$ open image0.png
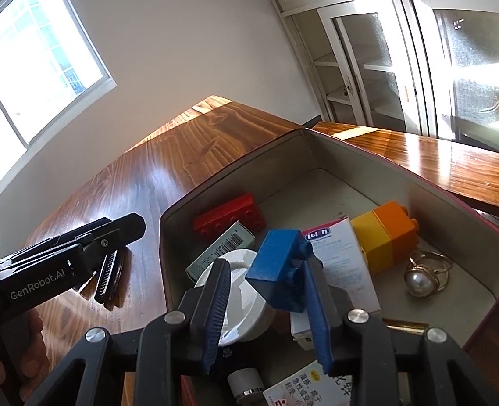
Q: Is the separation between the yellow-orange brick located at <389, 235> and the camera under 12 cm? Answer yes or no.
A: no
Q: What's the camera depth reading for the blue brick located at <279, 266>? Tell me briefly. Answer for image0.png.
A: It's roughly 11.5 cm from the lens.
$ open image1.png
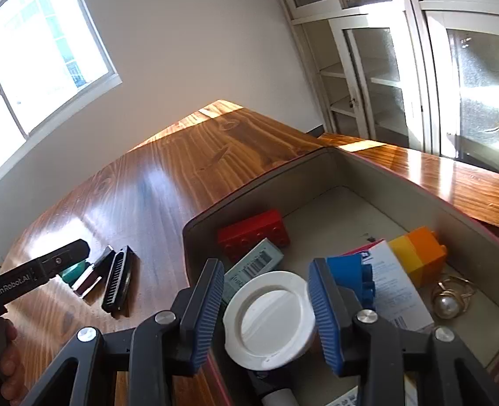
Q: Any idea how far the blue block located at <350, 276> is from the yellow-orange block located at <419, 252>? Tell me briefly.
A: Close to 6.5 cm.
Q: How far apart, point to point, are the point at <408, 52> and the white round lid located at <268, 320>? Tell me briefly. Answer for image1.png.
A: roughly 100.8 cm
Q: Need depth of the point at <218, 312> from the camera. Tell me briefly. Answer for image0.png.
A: Approximately 8.8 cm.
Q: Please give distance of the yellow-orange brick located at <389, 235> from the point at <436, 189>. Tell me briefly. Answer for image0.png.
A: About 4.3 cm.
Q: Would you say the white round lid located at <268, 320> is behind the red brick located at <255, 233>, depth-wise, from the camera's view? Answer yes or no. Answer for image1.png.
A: no
